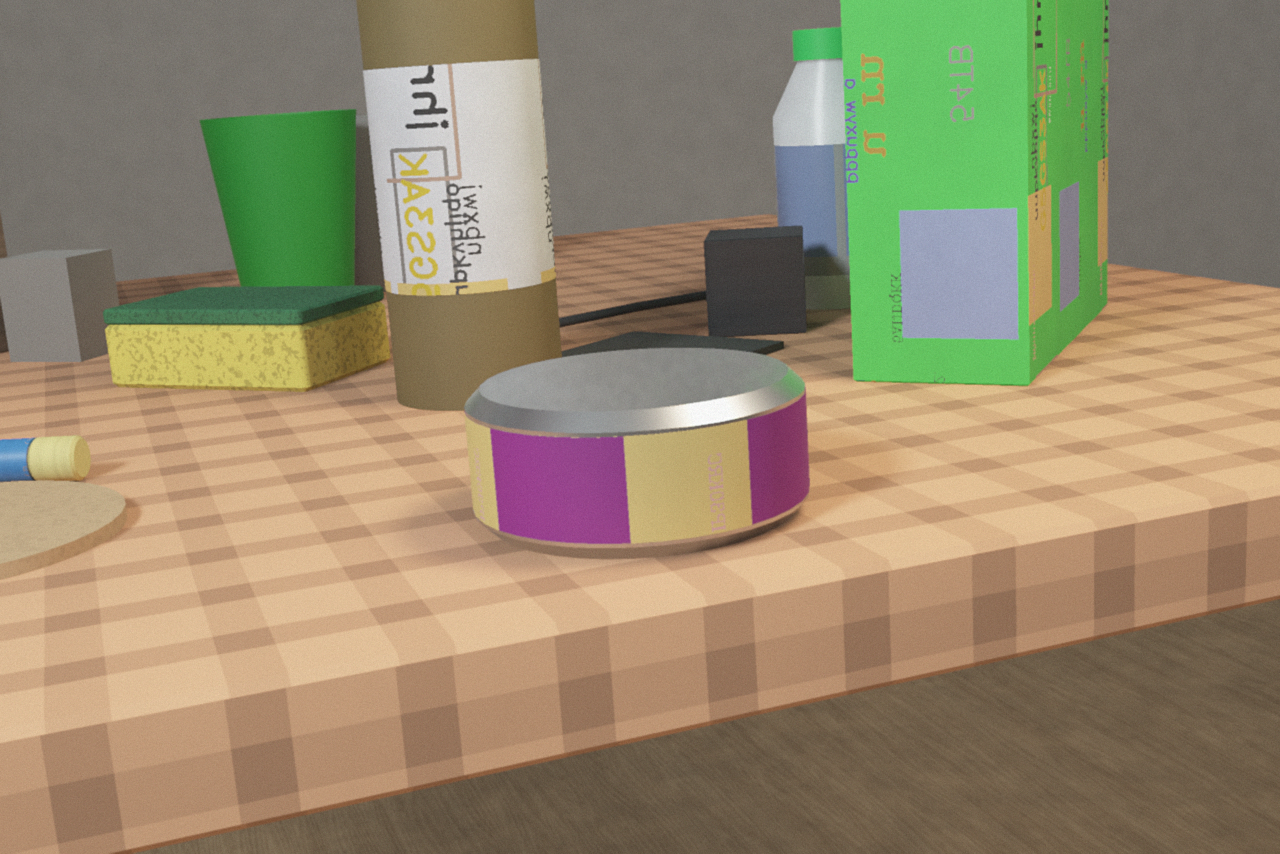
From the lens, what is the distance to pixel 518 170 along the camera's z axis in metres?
0.516

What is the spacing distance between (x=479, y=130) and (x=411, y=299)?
62mm

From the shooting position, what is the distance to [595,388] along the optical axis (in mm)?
372

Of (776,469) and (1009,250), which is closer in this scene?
(776,469)

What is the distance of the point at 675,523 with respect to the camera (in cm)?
34.9

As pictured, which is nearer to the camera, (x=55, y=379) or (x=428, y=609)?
(x=428, y=609)

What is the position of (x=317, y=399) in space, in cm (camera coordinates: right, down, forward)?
(-11.8, -1.0, 56.1)

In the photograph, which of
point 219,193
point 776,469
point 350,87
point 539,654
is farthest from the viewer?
point 350,87

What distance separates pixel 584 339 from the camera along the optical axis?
65.0cm

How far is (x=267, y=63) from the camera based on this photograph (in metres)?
3.914

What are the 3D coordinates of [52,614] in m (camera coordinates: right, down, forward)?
(-0.131, 0.042, 0.342)

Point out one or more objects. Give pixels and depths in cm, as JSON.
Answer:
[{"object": "can", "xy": [638, 452], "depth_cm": 34.4}, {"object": "block", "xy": [57, 304], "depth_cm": 67.5}]

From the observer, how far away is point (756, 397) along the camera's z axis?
35.6 centimetres

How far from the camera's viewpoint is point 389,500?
418mm

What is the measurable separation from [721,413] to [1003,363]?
7.37 inches

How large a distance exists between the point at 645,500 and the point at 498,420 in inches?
1.59

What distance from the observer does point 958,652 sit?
351 mm

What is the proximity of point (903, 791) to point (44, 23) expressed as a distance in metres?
3.046
